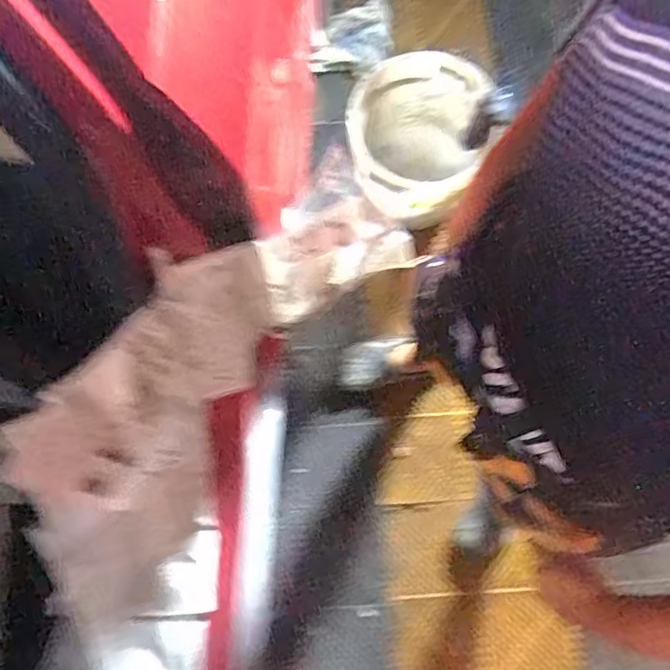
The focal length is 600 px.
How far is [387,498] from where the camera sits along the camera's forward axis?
1.379m

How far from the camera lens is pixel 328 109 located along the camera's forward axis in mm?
1540

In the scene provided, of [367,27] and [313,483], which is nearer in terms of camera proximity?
[313,483]

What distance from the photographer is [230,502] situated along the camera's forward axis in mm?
1056

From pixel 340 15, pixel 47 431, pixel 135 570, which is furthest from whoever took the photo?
pixel 340 15

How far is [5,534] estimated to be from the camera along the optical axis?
82.7 centimetres

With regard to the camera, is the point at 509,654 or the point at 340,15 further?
the point at 340,15

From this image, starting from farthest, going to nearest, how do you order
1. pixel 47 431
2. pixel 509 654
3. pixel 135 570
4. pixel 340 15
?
1. pixel 340 15
2. pixel 509 654
3. pixel 135 570
4. pixel 47 431

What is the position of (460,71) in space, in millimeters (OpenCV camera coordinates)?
(263, -551, 1264)

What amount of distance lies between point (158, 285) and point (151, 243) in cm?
6.0

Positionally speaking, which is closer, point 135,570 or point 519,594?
point 135,570

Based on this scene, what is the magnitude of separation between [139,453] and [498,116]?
0.964m

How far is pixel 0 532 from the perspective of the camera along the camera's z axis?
82.4 cm

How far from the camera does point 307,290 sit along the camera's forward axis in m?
0.851

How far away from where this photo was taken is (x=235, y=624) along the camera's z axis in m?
1.010

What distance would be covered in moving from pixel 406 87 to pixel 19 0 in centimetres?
107.4

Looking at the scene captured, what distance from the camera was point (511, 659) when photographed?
4.174ft

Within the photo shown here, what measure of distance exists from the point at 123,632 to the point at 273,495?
326 millimetres

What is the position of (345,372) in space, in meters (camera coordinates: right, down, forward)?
(0.023, 0.086, 1.367)

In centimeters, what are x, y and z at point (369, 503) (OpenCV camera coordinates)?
(7.9, 38.6, 138.1)

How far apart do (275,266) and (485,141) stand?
2.540 feet

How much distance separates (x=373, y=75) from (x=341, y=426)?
783mm

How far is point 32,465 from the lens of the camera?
67.0cm
